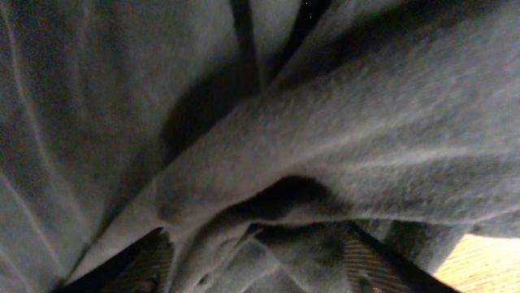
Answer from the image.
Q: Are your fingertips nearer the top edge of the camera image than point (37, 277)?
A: Yes.
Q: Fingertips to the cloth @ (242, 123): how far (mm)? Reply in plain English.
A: From the end effector fingertips to the cloth @ (242, 123) it is 45 millimetres.
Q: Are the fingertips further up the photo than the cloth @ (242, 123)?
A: No.
